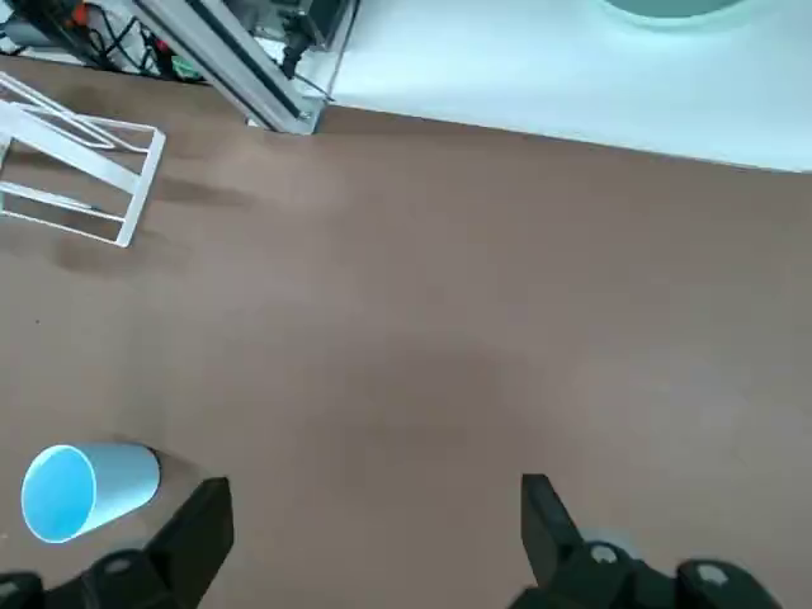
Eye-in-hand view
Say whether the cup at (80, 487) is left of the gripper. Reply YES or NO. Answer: YES
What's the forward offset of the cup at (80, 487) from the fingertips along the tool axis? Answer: 274 mm
